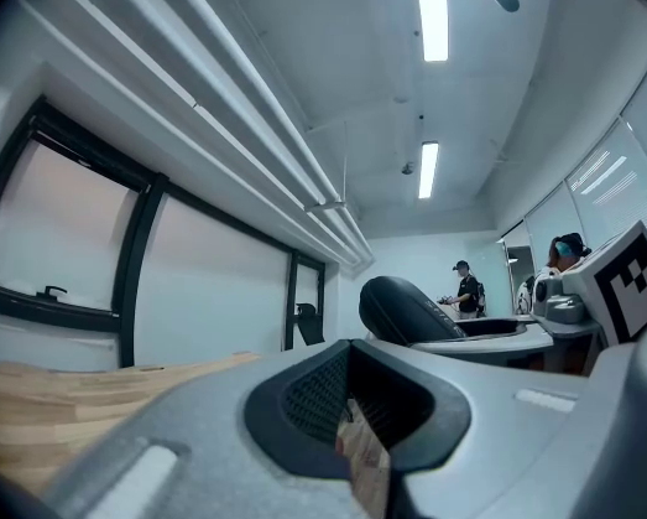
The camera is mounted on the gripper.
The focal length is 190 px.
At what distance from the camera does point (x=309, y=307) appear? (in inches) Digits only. 85.8
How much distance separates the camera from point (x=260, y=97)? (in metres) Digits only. 0.710
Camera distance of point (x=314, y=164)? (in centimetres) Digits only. 121.5
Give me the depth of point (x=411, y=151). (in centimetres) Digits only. 239.2
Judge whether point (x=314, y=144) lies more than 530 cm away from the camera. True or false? false
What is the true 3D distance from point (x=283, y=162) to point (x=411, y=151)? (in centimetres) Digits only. 222.8
